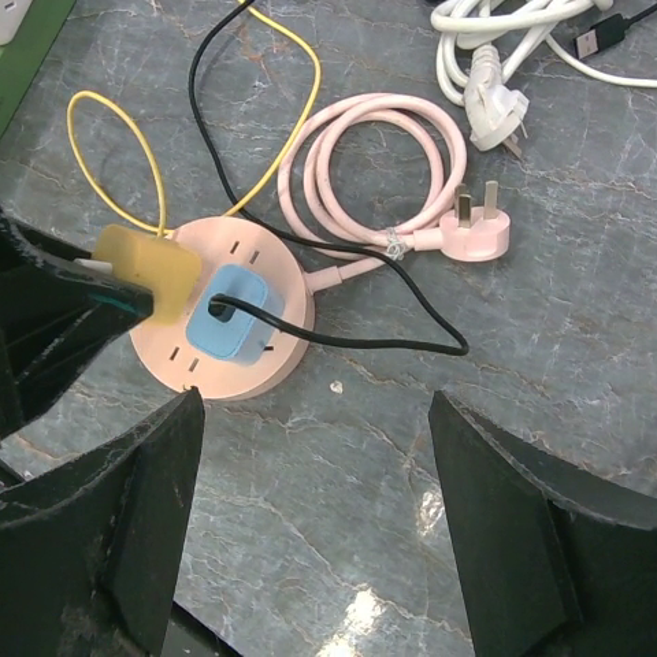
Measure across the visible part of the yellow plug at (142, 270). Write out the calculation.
Physical span: about 5.3 cm
Edge pixels: (96, 248), (191, 295)
Span in pixels = sqrt((191 - 96)^2 + (295 - 248)^2) = 106 px
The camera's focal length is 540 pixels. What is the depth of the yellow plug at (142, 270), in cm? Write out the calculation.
Distance from the camera = focal length * physical span / span in pixels = 540 * 5.3 / 106 = 27.0 cm
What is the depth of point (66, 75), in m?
0.356
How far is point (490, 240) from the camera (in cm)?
27.3
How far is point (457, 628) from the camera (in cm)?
27.6
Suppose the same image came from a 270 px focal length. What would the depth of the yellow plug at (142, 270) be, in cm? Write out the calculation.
Distance from the camera = focal length * physical span / span in pixels = 270 * 5.3 / 106 = 13.5 cm
